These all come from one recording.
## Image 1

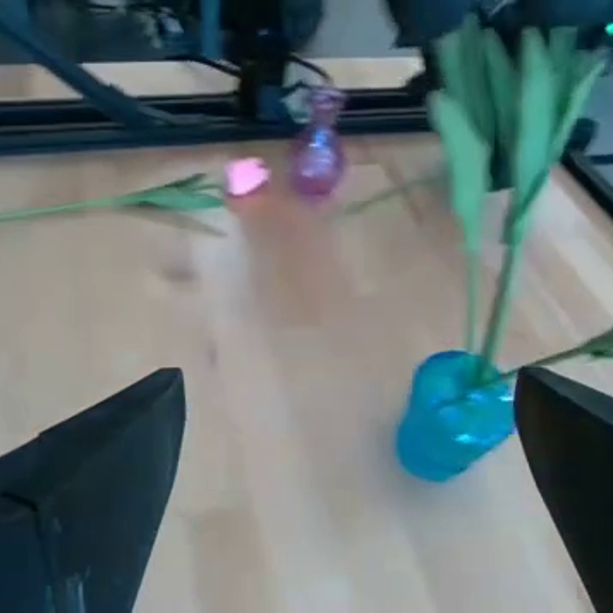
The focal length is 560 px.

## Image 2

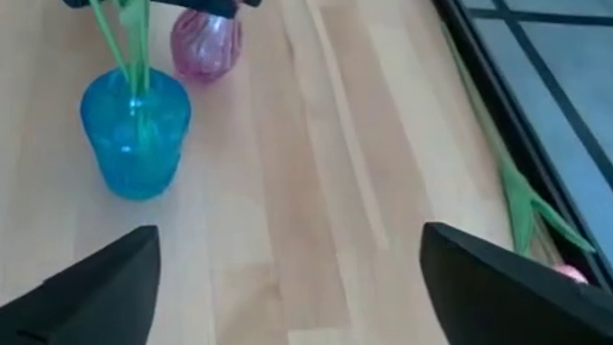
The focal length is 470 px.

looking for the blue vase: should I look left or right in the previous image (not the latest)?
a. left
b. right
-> b
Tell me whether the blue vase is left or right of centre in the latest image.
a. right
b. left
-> b
